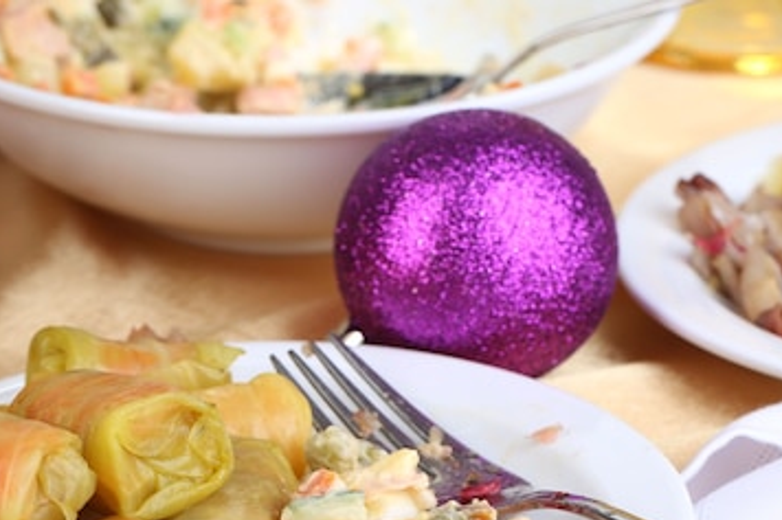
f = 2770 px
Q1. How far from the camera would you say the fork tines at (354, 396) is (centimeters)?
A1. 61.1 cm

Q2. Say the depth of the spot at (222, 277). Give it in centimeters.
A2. 75.4 cm

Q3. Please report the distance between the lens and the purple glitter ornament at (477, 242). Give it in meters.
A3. 0.654 m

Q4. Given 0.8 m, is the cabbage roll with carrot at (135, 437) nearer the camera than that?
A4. Yes

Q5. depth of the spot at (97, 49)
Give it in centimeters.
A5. 76.9 cm

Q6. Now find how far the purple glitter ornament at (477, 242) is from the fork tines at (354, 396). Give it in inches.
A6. 2.5 in

